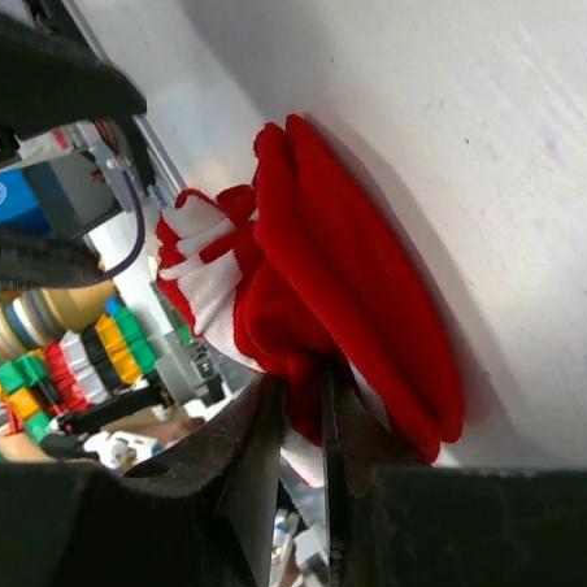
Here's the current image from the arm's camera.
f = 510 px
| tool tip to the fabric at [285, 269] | 55 mm |
